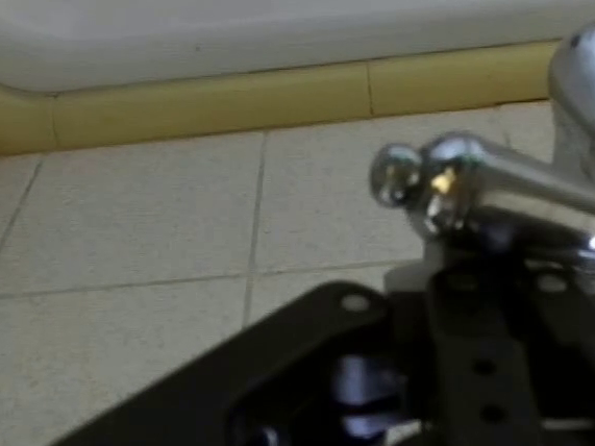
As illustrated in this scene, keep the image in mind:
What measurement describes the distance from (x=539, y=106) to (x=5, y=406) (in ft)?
0.825

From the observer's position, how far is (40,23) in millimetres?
362

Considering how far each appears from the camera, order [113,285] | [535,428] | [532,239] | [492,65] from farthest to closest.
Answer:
[492,65] > [113,285] > [532,239] > [535,428]

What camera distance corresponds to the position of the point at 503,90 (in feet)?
1.143

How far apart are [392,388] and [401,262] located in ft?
0.538

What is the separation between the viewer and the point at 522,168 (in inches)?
5.04

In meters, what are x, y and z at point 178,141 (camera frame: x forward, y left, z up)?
(0.363, 0.056, 0.039)

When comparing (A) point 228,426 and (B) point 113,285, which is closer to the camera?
(A) point 228,426

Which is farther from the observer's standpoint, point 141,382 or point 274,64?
point 274,64

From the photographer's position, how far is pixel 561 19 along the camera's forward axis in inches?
13.57

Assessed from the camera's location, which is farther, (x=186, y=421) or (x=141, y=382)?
(x=141, y=382)

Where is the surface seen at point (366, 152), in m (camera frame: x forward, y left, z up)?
(0.339, -0.031, 0.032)

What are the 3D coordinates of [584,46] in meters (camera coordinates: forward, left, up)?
(0.191, -0.074, 0.045)

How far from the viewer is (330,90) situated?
1.170 feet

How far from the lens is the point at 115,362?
27.3cm

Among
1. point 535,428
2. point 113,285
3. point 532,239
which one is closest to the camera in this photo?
point 535,428

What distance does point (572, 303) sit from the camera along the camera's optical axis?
12.1cm

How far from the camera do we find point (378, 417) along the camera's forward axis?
0.126m

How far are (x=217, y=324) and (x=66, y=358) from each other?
0.054 m

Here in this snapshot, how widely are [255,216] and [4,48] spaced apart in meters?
0.151

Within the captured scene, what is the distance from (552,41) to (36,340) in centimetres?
25.6

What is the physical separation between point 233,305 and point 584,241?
171mm

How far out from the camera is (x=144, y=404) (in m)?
0.098
